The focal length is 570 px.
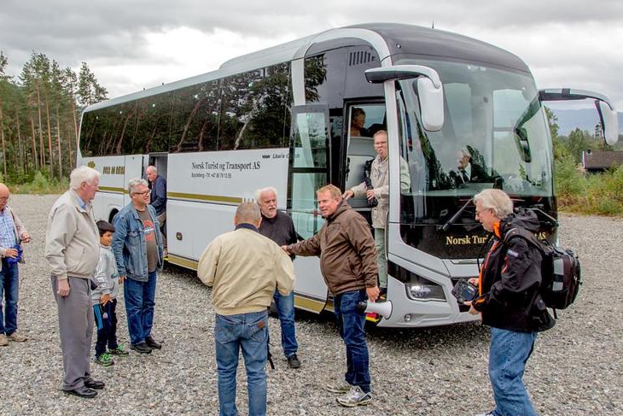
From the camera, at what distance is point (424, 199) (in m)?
6.06

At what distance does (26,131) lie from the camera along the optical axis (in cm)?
5572

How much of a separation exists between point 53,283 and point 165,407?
1495 mm

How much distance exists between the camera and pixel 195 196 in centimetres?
958

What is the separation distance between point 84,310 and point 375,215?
3213 millimetres

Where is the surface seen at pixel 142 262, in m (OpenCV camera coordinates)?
(-1.81, 0.59, 5.97)

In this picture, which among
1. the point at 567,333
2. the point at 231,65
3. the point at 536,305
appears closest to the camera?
the point at 536,305

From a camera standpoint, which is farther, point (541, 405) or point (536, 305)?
point (541, 405)

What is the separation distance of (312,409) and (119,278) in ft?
7.94

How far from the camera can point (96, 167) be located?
13.3 meters

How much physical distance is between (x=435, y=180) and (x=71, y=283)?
148 inches

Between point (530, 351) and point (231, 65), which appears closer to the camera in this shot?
point (530, 351)

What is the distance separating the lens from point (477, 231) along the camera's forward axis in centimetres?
620

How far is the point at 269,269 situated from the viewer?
4309 millimetres

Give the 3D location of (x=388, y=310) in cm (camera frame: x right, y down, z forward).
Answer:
(67, 90, 499)

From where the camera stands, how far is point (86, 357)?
5.13m

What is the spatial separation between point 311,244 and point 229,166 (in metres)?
3.52

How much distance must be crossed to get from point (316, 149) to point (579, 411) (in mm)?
3961

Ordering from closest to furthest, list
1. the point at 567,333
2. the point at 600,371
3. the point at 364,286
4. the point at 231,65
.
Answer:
the point at 364,286, the point at 600,371, the point at 567,333, the point at 231,65

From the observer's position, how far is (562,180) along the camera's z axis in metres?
24.3

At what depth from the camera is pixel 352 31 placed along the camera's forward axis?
685cm

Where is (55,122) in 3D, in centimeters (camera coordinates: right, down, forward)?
(-2474, -826, 5363)
